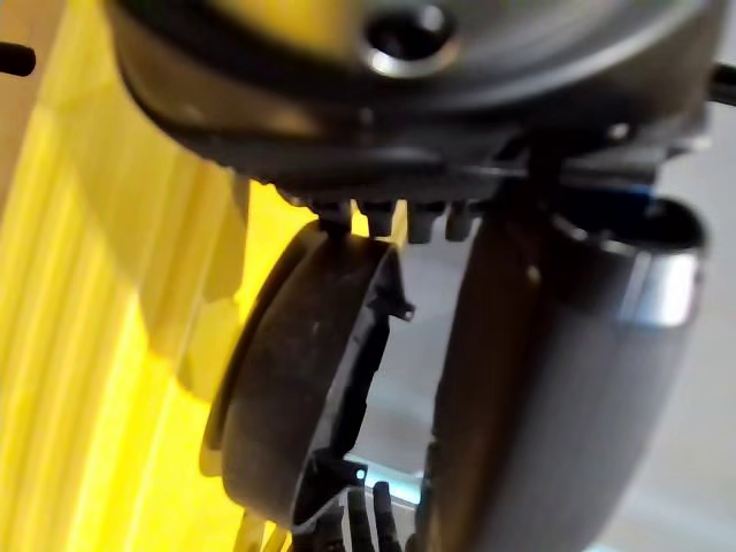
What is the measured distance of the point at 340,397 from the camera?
0.556ft

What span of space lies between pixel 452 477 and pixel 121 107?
0.343ft

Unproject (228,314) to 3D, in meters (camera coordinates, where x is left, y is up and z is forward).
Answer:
(0.050, -0.006, 0.111)

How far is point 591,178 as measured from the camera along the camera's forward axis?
50 millimetres

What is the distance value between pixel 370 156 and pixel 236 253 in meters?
0.071

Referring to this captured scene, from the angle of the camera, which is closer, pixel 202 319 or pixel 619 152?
pixel 619 152

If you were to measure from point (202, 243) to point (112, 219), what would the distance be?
0.019m

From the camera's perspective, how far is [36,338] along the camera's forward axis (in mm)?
79

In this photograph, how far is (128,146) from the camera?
0.255ft

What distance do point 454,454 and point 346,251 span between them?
8.5 cm

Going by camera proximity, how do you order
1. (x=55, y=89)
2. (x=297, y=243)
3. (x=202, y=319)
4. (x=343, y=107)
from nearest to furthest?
(x=343, y=107) → (x=55, y=89) → (x=202, y=319) → (x=297, y=243)

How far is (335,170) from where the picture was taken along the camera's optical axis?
0.053 metres

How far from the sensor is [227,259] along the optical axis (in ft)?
0.332

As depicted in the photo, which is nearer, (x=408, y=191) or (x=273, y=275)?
(x=408, y=191)

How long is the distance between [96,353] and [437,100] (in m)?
0.093

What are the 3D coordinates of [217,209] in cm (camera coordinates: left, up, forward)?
(4.4, 2.2, 9.1)

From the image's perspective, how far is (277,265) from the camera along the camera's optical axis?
0.128m

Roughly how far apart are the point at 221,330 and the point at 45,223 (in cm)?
5.0

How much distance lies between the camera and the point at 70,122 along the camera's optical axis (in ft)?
0.244

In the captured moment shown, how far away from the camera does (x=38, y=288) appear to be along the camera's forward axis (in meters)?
0.078

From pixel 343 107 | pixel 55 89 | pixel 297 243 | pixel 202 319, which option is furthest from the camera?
pixel 297 243

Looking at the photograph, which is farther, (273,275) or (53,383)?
(273,275)

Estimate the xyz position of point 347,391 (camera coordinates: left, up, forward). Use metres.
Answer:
(0.017, -0.049, 0.172)
